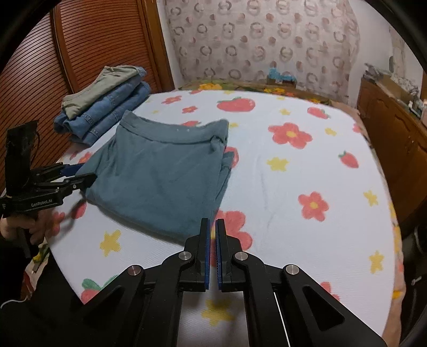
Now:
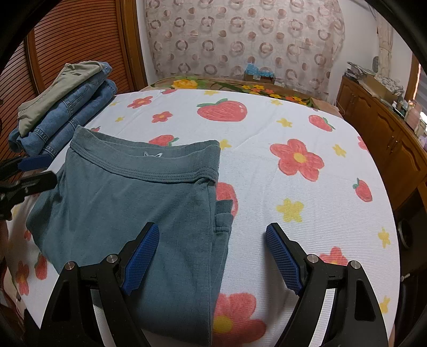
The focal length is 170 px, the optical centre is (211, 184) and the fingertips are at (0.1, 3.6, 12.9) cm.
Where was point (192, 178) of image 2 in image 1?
[207, 138]
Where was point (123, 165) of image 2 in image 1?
[161, 135]
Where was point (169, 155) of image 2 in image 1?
[194, 130]
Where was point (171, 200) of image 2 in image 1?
[193, 152]
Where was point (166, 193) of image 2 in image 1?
[191, 149]
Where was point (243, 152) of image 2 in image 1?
[247, 130]
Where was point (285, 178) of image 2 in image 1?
[276, 145]
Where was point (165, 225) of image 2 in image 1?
[188, 165]
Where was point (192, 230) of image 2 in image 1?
[205, 165]
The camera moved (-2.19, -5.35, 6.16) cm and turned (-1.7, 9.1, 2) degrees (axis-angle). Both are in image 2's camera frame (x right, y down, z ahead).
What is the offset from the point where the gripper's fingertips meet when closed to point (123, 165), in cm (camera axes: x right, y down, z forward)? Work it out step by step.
In image 1: (161, 135)
Lens distortion: large, but it has little effect on this depth
Without the rotation = (161, 135) rotated by (1.7, -9.1, -2) degrees = (127, 129)
Shift in y = 129 - 165 = -36 px
Pixels from centre = 129 - 184 = -55 px
Depth = (focal length * move down - pixels from centre * move ahead) / shift = (170 * (-5.35) - (-55) * 6.16) / (-36) = (-909.5 - (-338.8)) / (-36) = -570.7 / (-36) = 15.9 cm
Right of the camera ~ -9.1 cm
Down from the camera ~ -2.0 cm
Offset = (right, down, depth) - fingertips = (-9.1, -2.0, 15.9) - (0.1, 3.6, 12.9) = (-9.2, -5.6, 3.0) cm
Is that point where the fingertips would close? no
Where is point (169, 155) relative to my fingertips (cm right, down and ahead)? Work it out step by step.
In image 1: (194, 130)
Lens distortion: small
Without the rotation = (194, 130) rotated by (1.7, -9.1, -2) degrees = (164, 124)
Shift in y = 124 - 155 = -31 px
Pixels from centre = 124 - 184 = -60 px
Depth = (focal length * move down - pixels from centre * move ahead) / shift = (170 * (-5.35) - (-60) * 6.16) / (-31) = (-909.5 - (-369.6)) / (-31) = -539.9 / (-31) = 17.4 cm
Right of the camera ~ -4.4 cm
Down from the camera ~ -3.1 cm
Offset = (right, down, depth) - fingertips = (-4.4, -3.1, 17.4) - (0.1, 3.6, 12.9) = (-4.5, -6.7, 4.5) cm
Is that point where the fingertips would close? no
